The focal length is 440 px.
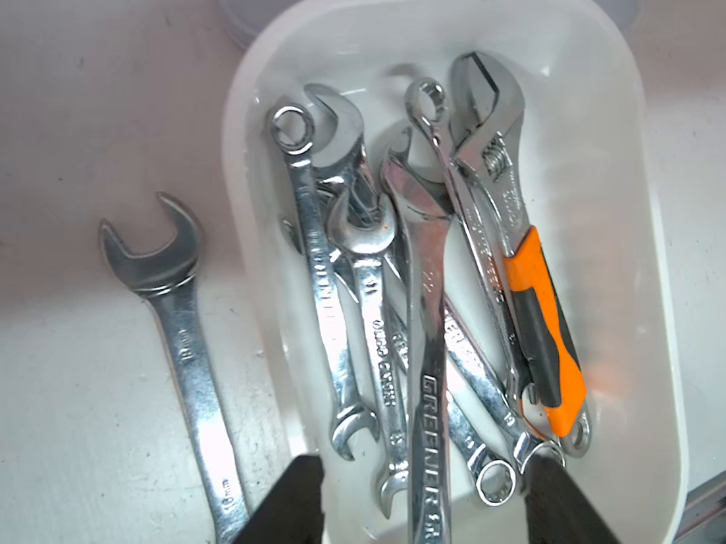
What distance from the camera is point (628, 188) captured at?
182 millimetres

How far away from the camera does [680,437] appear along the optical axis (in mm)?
191

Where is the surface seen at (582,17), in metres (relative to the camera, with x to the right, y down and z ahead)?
(0.087, -0.094, 0.157)

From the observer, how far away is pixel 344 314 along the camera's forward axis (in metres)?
0.210

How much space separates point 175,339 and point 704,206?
0.310 m

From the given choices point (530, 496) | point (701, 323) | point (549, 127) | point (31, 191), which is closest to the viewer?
point (530, 496)

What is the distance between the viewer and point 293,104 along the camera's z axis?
0.193 m

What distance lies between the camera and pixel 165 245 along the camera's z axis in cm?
18.9

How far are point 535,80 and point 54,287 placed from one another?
220 millimetres

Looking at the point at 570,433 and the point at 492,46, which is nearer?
the point at 492,46

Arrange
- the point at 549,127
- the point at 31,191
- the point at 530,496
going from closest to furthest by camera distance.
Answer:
the point at 530,496 < the point at 31,191 < the point at 549,127

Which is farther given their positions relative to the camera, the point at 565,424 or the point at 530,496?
the point at 565,424

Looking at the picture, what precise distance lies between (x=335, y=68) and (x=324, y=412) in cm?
14.6

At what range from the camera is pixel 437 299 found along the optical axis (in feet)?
0.652

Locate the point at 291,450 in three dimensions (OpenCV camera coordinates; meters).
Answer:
(-0.021, 0.052, 0.148)

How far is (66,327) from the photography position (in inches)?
7.32

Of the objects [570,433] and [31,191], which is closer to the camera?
[31,191]

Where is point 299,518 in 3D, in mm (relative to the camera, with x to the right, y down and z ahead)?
(-11, 41, 85)

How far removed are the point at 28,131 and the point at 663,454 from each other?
11.58 inches

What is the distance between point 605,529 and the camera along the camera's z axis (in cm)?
7.1

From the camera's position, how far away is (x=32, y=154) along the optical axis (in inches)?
6.94

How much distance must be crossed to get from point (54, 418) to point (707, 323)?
13.92 inches

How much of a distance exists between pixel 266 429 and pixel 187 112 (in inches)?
5.15
